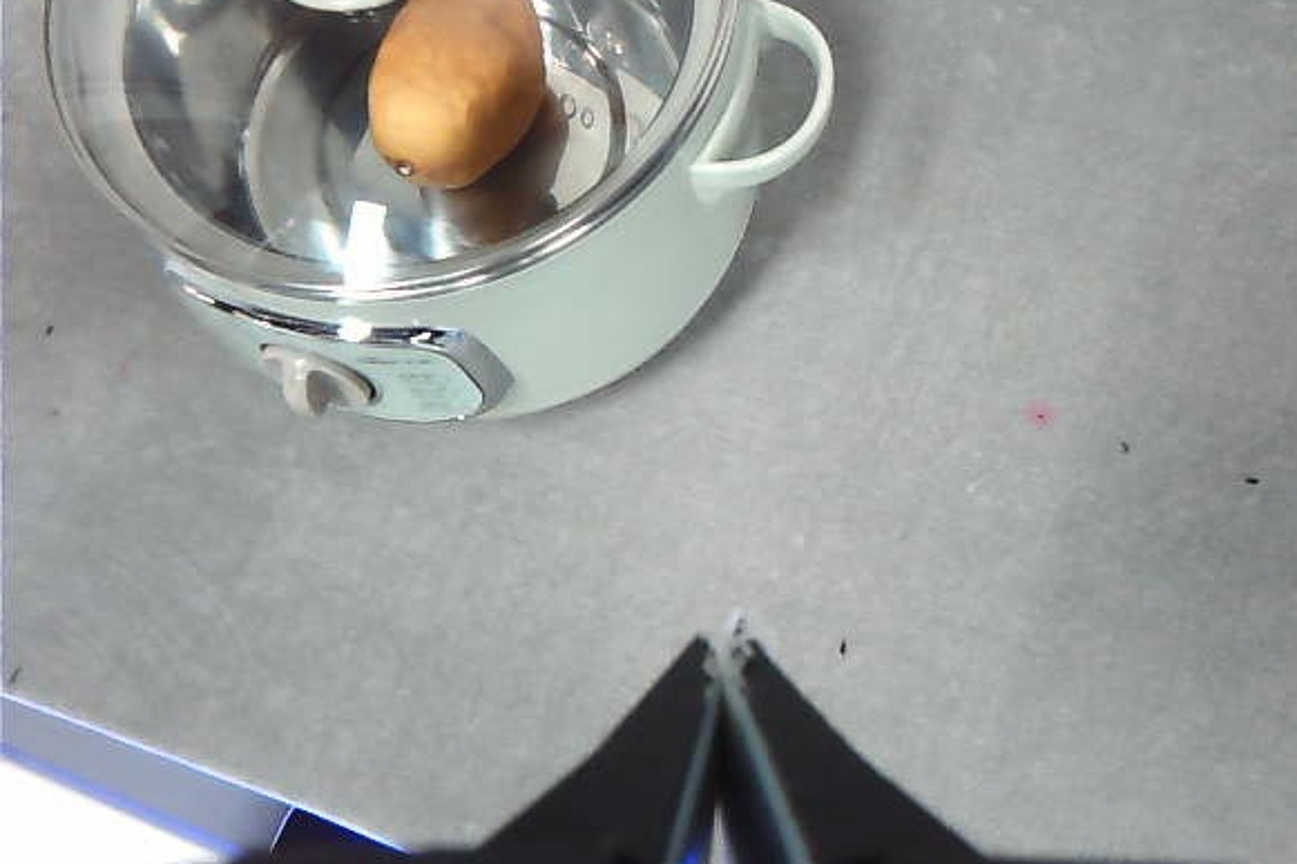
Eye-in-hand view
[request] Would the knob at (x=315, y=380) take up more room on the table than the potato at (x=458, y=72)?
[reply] no
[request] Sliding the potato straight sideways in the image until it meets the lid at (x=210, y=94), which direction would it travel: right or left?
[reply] left
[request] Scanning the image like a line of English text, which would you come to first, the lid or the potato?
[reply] the lid
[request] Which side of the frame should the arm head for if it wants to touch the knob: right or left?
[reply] left
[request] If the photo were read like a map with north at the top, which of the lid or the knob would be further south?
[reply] the knob
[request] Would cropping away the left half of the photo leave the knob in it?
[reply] no
